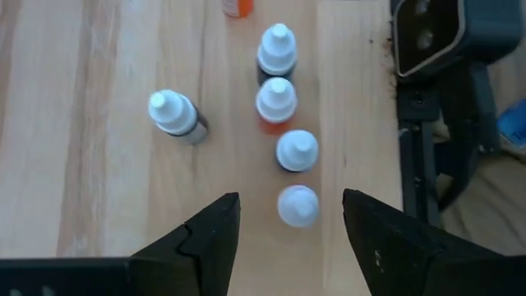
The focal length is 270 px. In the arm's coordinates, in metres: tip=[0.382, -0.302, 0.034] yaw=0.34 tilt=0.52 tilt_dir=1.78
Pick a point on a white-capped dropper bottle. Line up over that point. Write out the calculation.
White-capped dropper bottle: pixel (298, 204)
Spot straight below the gripper: (289, 197)
Gap right in the picture: about 0.002 m
Gap up in the picture: about -0.002 m
Picture right, in the arm's axes = (cos(yaw), sin(yaw)) = (cos(0.34), sin(0.34)) = (0.943, 0.333)
Picture up, in the arm's axes = (-sin(yaw), cos(yaw)) = (-0.333, 0.943)
Move = gap right * picture right + gap up * picture up = 0.002 * (0.943, 0.333) + (-0.002) * (-0.333, 0.943) = (0.003, -0.001) m
New position = tip + move = (0.382, -0.302) + (0.003, -0.001) = (0.385, -0.303) m
Length of the move = sqrt(0.003^2 + (-0.001)^2) = 0.003 m
Lined up already (within 0.02 m)? 0.003 < 0.02, so yes
